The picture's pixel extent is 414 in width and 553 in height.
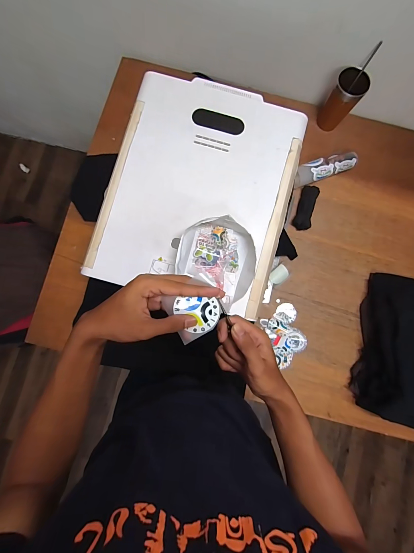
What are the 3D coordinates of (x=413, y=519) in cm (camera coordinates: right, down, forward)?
(112.3, 131.8, 142.8)

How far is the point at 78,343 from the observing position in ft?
1.050

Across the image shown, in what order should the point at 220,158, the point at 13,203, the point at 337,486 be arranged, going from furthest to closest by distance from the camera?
1. the point at 13,203
2. the point at 220,158
3. the point at 337,486

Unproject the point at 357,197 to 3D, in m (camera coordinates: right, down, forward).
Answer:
(0.450, -0.235, 0.786)

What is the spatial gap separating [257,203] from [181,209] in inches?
6.77

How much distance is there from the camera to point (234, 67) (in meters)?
0.898

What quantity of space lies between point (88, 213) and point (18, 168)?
1256 millimetres

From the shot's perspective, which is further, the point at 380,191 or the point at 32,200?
the point at 32,200

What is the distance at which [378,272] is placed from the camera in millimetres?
745

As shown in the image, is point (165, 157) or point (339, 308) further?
point (339, 308)

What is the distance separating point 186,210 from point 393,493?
190.6cm

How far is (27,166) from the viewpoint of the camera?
5.267ft

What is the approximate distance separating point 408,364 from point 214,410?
50.6 cm

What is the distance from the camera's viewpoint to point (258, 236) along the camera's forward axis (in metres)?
0.579

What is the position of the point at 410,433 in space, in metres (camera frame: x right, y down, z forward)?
(0.560, 0.432, 0.724)

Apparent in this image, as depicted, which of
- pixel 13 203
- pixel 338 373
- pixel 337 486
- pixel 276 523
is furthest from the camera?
pixel 13 203

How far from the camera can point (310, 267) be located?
0.756 m

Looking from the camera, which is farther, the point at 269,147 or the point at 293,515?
the point at 269,147

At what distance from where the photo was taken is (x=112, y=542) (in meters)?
0.224

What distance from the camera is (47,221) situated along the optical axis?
62.40 inches

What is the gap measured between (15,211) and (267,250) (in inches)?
62.24

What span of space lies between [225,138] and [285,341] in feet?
1.755

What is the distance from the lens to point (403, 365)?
2.046 feet
